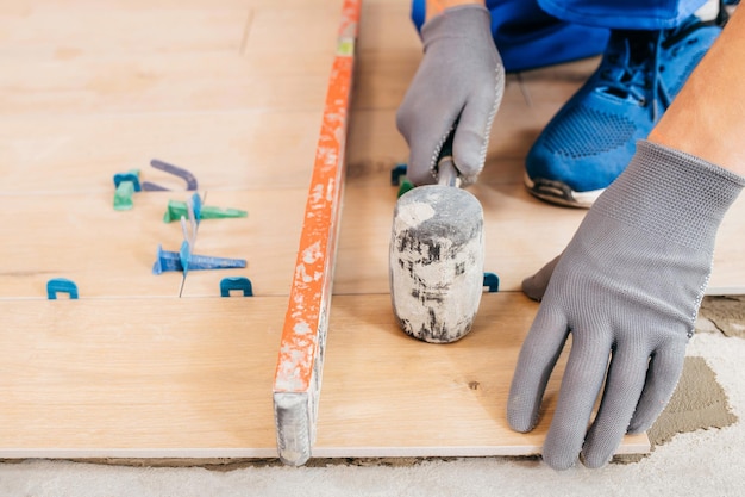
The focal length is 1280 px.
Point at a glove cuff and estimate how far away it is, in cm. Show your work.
Location: (671, 196)
Edges: (607, 190), (733, 200)
Apparent size = √((733 - 607)² + (200 - 190)²) = 126 px
Physical size ≈ 8.9 cm
Distance = focal length × physical size / apparent size = 1280 × 8.9 / 126 = 90.4 cm
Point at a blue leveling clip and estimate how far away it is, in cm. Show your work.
Location: (192, 261)
Edges: (155, 260), (245, 262)
Apparent size = √((245 - 155)² + (262 - 260)²) = 90 px
Physical size ≈ 7.3 cm
Distance = focal length × physical size / apparent size = 1280 × 7.3 / 90 = 103.8 cm
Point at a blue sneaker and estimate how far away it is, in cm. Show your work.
Location: (615, 110)
Edges: (539, 196), (722, 10)
Apparent size = √((722 - 539)² + (196 - 10)²) = 261 px
Physical size ≈ 23.4 cm
Distance = focal length × physical size / apparent size = 1280 × 23.4 / 261 = 114.8 cm
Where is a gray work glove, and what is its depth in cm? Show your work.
Location: (454, 93)
Edges: (434, 181), (470, 5)
Apparent size = √((470 - 434)² + (181 - 5)²) = 180 px
Physical size ≈ 15.1 cm
Distance = focal length × physical size / apparent size = 1280 × 15.1 / 180 = 107.4 cm
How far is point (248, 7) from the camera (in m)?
1.51
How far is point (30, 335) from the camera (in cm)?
98.6
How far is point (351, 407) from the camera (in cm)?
92.1
